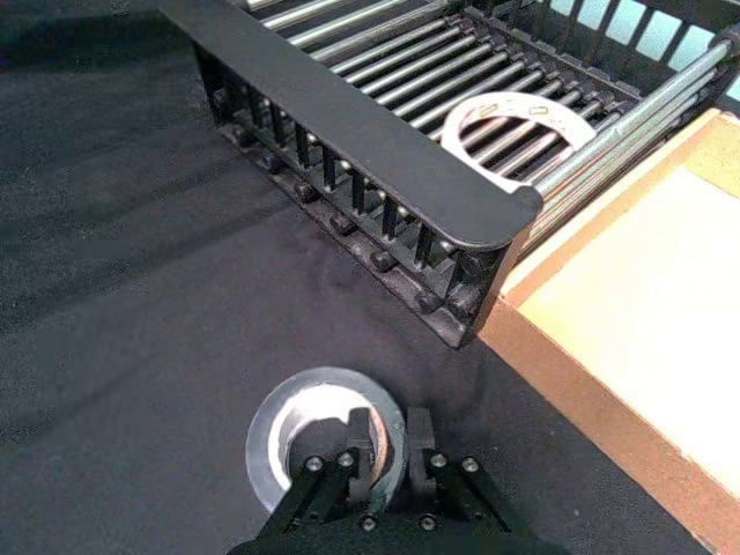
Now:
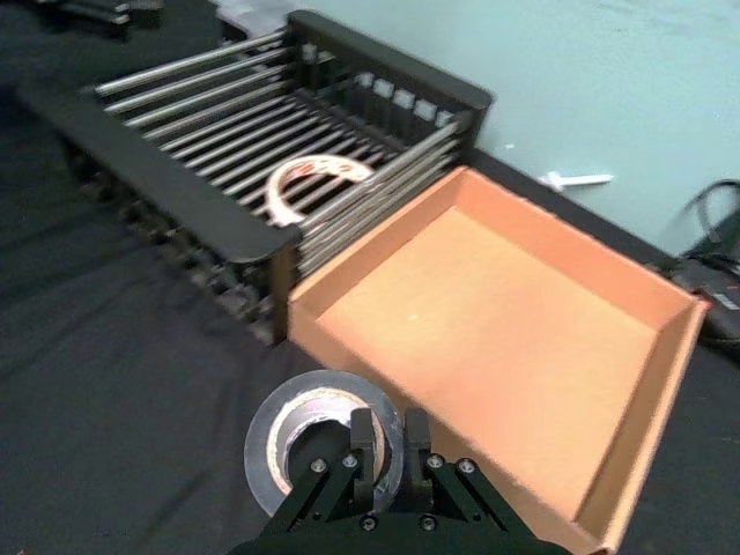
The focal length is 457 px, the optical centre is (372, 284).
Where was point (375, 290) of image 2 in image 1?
[585, 279]
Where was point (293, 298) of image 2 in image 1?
[503, 292]
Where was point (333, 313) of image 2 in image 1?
[536, 307]
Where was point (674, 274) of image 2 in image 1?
out of view
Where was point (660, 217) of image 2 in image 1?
out of view
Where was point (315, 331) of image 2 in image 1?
[529, 338]
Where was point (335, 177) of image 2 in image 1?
[525, 121]
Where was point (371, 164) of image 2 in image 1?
[569, 105]
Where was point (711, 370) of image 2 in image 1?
out of view
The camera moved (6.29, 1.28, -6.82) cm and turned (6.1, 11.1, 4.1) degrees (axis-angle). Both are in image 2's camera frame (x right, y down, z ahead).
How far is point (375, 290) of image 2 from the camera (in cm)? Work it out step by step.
In image 1: (585, 279)
Lens distortion: small
Corrected for the turn = (585, 279) rotated by (-6.1, -11.1, -4.1) degrees = (486, 315)
Shift in x = 486 - 375 = 111 px
Pixels from centre = 486 - 372 = 114 px
Depth = (focal length * move right - pixels from centre * move ahead) / shift = (457 * 6.29 - 114 * (-6.82)) / 111 = (2874.53 - (-777.48)) / 111 = 3652.01 / 111 = 32.9 cm
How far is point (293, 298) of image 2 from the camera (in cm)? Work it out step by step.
In image 1: (503, 292)
Lens distortion: small
Corrected for the turn = (503, 292) rotated by (-6.1, -11.1, -4.1) degrees = (414, 334)
Shift in x = 414 - 293 = 121 px
Pixels from centre = 414 - 372 = 42 px
Depth = (focal length * move right - pixels from centre * move ahead) / shift = (457 * 6.29 - 42 * (-6.82)) / 121 = (2874.53 - (-286.44)) / 121 = 3160.97 / 121 = 26.1 cm
